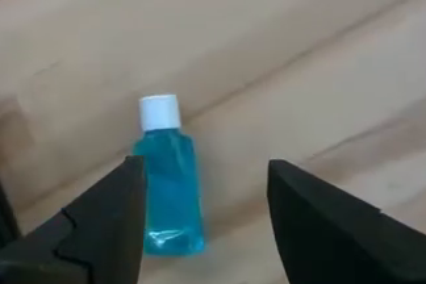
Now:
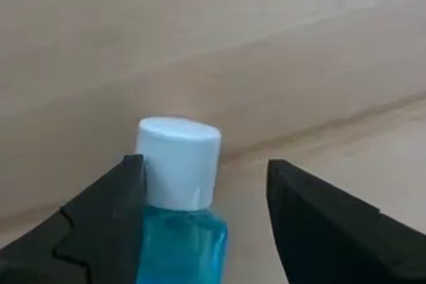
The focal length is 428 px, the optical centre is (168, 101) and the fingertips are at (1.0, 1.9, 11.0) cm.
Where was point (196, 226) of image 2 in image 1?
[172, 135]
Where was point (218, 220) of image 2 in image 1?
[186, 135]
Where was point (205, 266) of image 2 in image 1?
[182, 161]
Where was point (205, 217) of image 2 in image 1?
[177, 132]
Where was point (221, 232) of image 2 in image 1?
[189, 141]
